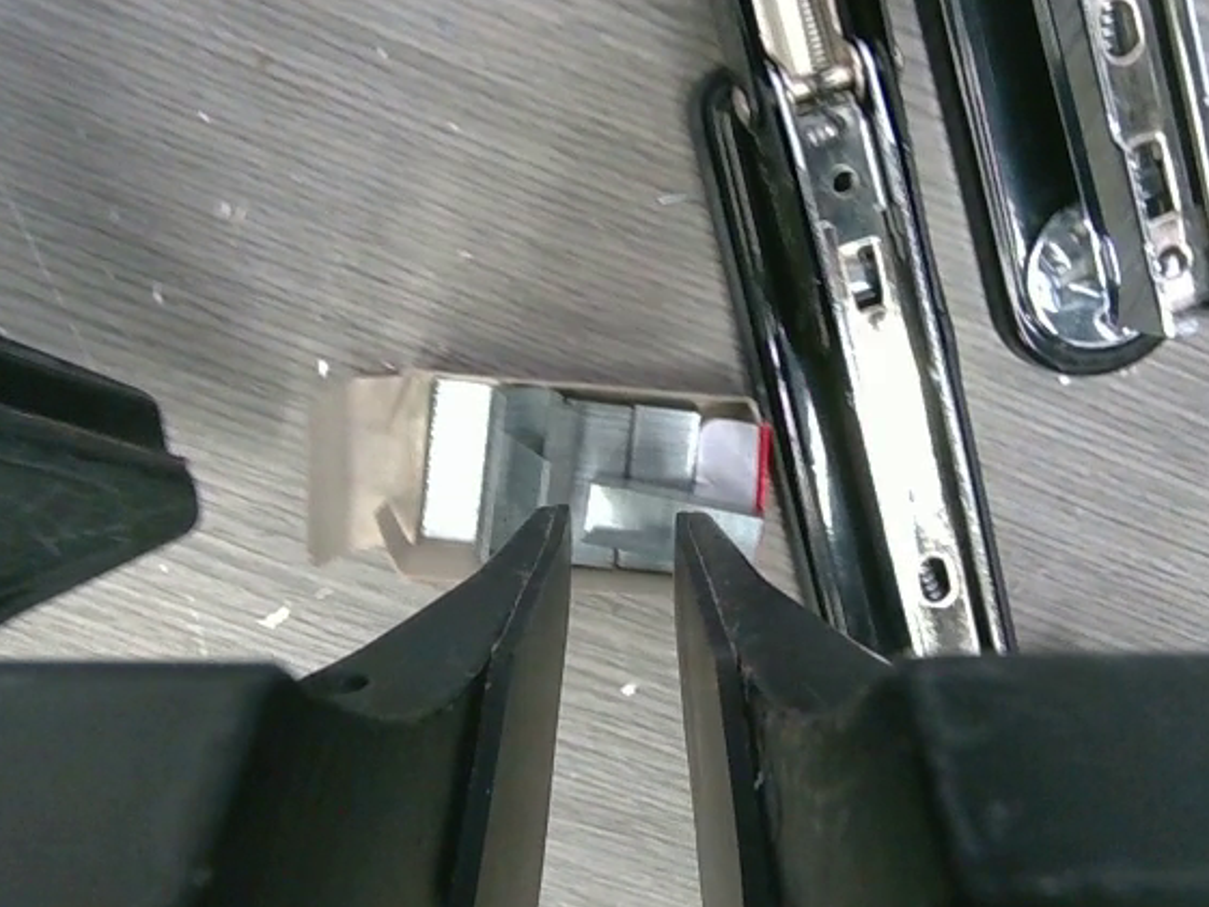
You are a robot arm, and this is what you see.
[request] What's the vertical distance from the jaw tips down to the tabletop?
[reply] 0.027 meters
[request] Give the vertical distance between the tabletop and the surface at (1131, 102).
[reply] 0.029 meters
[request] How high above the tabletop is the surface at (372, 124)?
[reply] 0.000 meters
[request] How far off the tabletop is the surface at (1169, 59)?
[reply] 0.029 meters
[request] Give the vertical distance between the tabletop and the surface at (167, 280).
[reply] 0.000 meters
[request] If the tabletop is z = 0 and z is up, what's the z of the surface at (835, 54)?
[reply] 0.027 meters
